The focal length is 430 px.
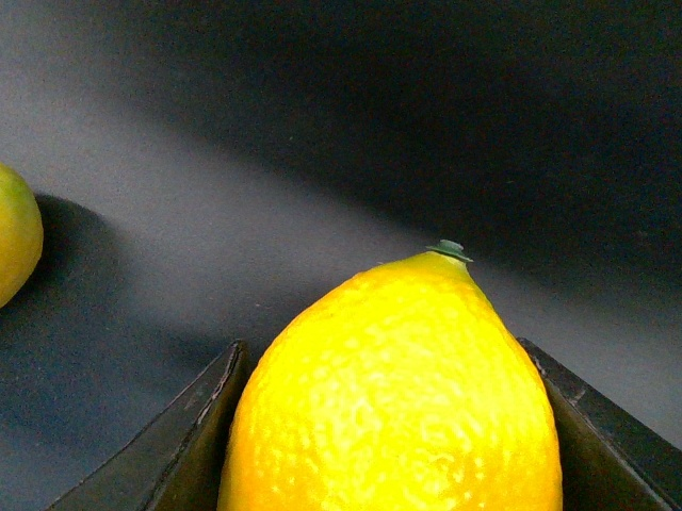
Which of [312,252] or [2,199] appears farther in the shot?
[312,252]

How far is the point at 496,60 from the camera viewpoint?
0.195 m

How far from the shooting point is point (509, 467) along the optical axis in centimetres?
6.6

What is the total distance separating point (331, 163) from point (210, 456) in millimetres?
138

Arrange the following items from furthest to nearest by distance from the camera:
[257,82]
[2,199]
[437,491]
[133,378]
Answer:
[257,82] → [133,378] → [2,199] → [437,491]

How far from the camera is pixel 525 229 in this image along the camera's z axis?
0.599 ft

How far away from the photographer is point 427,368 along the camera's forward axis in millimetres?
68

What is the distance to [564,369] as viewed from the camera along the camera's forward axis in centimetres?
8.0

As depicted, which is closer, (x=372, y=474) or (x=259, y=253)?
(x=372, y=474)

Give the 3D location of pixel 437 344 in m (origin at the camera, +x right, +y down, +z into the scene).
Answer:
(0.016, 0.014, 0.070)

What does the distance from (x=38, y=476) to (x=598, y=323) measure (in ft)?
0.763

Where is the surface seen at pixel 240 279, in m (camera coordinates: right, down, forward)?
(-0.042, 0.008, 0.177)

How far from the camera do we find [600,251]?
181 mm

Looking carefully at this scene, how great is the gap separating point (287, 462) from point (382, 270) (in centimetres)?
3.8

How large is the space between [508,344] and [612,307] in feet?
0.421

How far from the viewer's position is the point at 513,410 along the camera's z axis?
0.230ft

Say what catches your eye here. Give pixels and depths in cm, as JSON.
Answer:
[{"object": "black shelf tray", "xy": [268, 160], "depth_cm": 18.5}, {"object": "lemon", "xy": [394, 405], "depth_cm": 6.5}]

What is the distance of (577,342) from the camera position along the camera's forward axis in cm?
17.4
